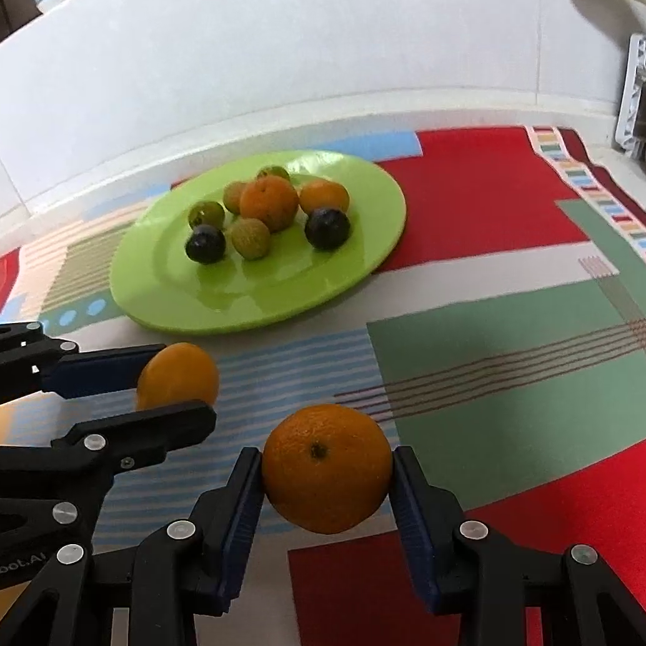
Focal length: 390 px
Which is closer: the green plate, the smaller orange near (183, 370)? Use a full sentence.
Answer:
Between the green plate and the smaller orange near (183, 370), the one more in the foreground is the smaller orange.
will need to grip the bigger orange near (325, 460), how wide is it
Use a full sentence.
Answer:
The estimated width of the bigger orange near (325, 460) is 3.8 centimetres.
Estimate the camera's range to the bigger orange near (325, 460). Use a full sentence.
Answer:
By my estimate, the bigger orange near (325, 460) is 10.3 centimetres from the camera.
